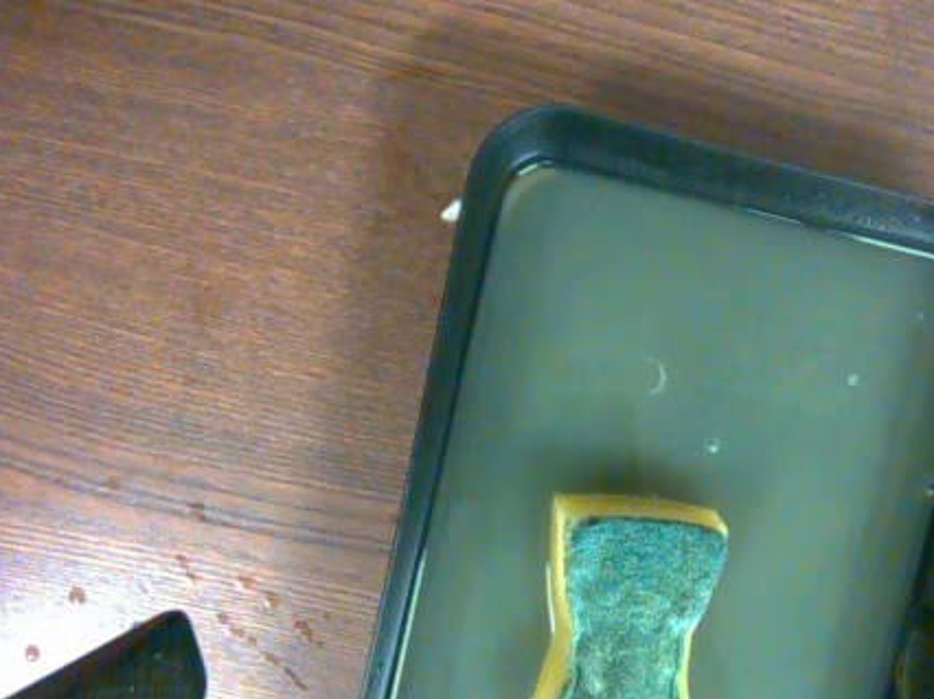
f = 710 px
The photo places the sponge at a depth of 22.5cm.
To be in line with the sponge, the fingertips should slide 2.5cm to the right.
